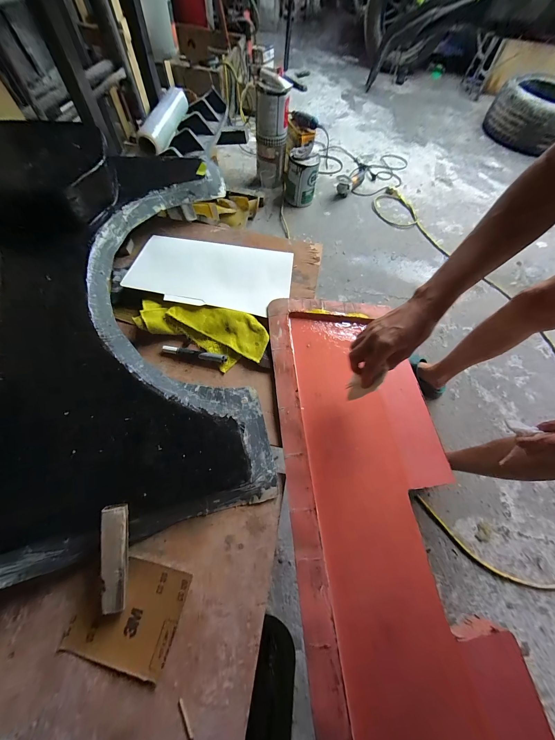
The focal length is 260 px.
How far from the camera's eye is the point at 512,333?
627 mm

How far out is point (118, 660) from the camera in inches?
13.47

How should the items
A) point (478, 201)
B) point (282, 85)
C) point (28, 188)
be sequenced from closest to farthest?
point (28, 188)
point (282, 85)
point (478, 201)

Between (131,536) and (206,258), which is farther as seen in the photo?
(206,258)

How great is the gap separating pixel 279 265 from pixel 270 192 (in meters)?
1.164

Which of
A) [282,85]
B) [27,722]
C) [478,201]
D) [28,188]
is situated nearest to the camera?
[27,722]

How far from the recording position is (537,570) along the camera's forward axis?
76.9cm

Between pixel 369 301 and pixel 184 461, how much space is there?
1079mm

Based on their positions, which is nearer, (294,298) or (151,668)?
(151,668)

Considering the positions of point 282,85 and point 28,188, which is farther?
point 282,85

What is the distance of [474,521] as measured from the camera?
0.815 meters

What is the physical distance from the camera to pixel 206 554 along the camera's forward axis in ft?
1.300

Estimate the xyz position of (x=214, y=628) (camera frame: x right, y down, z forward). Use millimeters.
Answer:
(-88, 361, 360)

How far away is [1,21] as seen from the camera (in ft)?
2.876

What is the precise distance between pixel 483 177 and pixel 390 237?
108.2cm

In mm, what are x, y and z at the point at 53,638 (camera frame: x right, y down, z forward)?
(-303, 364, 348)

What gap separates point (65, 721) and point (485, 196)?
2.646m

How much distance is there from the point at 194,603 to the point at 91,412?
0.326 meters

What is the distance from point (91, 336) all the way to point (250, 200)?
1.321 m

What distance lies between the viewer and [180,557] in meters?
0.393

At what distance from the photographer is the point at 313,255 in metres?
0.689

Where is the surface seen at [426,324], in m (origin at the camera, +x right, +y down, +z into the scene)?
(0.210, -0.065, 0.364)

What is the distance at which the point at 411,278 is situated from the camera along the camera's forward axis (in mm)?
1287
